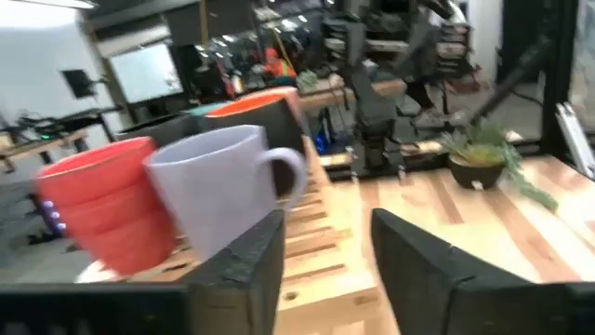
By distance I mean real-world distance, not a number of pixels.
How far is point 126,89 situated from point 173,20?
134.0 cm

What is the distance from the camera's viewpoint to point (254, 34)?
4.61m

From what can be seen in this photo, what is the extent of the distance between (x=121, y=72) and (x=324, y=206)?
5.52 meters

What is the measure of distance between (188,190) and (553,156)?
78.3 centimetres

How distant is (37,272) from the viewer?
209.0cm

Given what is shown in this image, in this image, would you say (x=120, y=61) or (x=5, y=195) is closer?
(x=5, y=195)

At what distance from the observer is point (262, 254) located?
0.07m

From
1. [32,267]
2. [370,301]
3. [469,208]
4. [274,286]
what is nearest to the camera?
[274,286]

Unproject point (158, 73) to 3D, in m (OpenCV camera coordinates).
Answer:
(-2.243, -1.532, 4.724)

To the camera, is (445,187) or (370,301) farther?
(445,187)

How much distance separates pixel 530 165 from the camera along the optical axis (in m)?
0.65

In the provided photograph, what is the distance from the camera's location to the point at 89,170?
213 millimetres

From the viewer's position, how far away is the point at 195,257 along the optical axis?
0.898ft

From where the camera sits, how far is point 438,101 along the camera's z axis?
131.20 inches

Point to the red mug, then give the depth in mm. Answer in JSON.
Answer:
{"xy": [111, 201], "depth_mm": 226}

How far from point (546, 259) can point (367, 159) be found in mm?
406

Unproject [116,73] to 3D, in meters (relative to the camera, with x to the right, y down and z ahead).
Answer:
(-2.930, -1.531, 4.751)

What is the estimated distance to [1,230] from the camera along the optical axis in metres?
2.90
